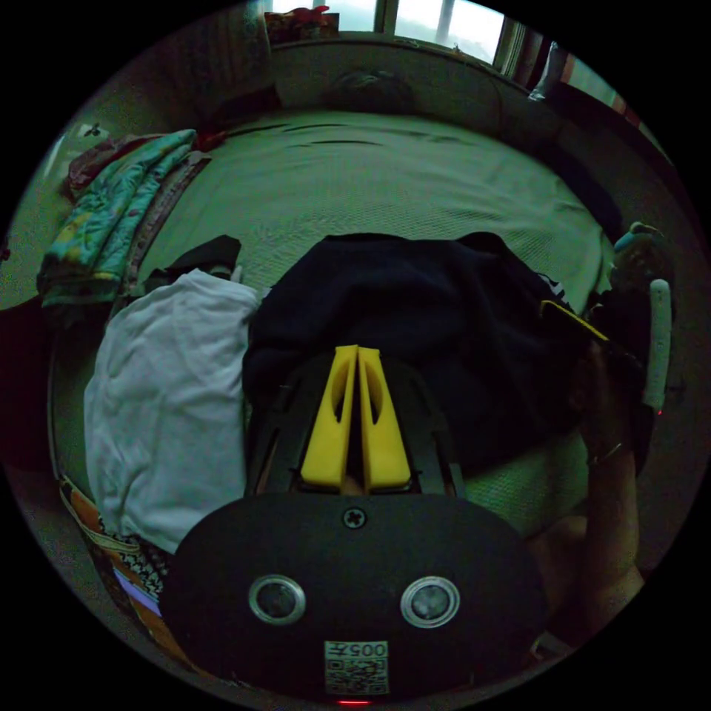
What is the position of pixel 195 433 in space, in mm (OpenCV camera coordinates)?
(-162, 72, 162)

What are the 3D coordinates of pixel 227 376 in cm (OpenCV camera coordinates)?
(-12.4, 1.4, 17.4)

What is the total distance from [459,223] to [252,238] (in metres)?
0.326

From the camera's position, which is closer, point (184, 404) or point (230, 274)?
point (184, 404)

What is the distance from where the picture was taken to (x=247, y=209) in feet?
0.888

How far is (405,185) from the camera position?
29.5cm

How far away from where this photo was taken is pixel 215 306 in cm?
17.5

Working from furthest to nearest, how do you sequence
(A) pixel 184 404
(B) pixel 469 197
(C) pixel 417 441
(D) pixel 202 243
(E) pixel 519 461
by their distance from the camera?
(B) pixel 469 197
(D) pixel 202 243
(E) pixel 519 461
(A) pixel 184 404
(C) pixel 417 441

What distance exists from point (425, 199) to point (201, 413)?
17.47 inches

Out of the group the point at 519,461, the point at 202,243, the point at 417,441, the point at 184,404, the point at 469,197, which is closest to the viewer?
the point at 417,441

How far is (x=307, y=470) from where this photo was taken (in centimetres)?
6.3

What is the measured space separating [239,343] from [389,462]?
0.182 metres

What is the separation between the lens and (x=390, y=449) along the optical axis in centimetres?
7.1

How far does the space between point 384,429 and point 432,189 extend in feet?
1.416

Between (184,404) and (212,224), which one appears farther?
(212,224)

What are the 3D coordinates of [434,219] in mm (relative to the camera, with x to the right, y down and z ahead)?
(121, -224, 273)

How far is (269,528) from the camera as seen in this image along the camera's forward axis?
4.2 cm

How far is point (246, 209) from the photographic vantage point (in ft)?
0.888

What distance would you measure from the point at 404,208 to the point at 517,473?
413mm

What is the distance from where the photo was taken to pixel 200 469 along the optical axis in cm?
16.3

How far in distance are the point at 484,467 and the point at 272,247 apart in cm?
38.0

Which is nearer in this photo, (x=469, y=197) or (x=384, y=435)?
(x=384, y=435)

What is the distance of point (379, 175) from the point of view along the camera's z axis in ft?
0.992
